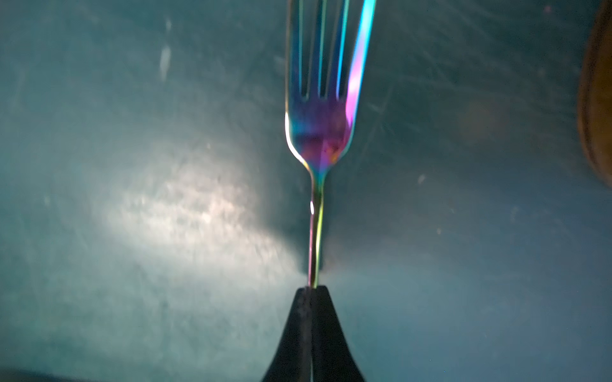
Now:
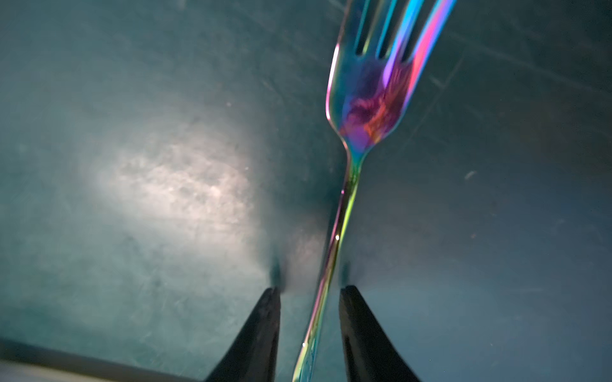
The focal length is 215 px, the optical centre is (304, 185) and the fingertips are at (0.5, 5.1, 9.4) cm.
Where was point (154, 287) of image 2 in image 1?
[162, 309]
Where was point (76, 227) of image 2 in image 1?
[92, 261]
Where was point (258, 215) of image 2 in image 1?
[245, 234]
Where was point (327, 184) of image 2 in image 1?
[299, 200]
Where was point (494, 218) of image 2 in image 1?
[453, 213]
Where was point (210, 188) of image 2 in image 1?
[201, 215]
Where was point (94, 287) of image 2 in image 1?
[110, 315]
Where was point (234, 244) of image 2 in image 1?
[228, 262]
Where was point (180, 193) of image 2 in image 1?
[177, 223]
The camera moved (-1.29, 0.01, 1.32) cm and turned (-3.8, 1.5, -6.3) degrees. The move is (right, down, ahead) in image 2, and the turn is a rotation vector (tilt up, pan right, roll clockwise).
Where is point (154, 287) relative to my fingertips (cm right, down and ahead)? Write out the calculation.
Same point in image 1: (162, 309)
Lens distortion: small, but non-square pixels can throw off triangulation
Depth ≈ 9.6 cm
Right of the camera ≈ -6.8 cm
Down from the camera ≈ 4.3 cm
From the fingertips = (right, down, depth) - fingertips = (-6.8, 4.3, 9.6) - (0.5, 5.1, 9.4) = (-7.3, -0.8, 0.2) cm
Between the fingers? no
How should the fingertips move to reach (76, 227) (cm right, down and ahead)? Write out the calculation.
Same point in image 1: (92, 261)
Lens distortion: small
With the camera's turn undone = (92, 261) rotated by (3.8, -1.5, 6.3) degrees = (78, 223)
Parallax in y = 223 - 227 = -4 px, too small to triangulate
Depth ≈ 8.1 cm
Right of the camera = (x - centre x) * depth / focal length = (76 - 304) * 8.1 / 215 = -8.6 cm
Down from the camera = (y - centre y) * depth / focal length = (227 - 185) * 8.1 / 215 = 1.6 cm
From the fingertips = (right, down, depth) - fingertips = (-8.6, 1.6, 8.1) - (0.5, 5.1, 9.4) = (-9.1, -3.5, -1.3) cm
Between the fingers? no
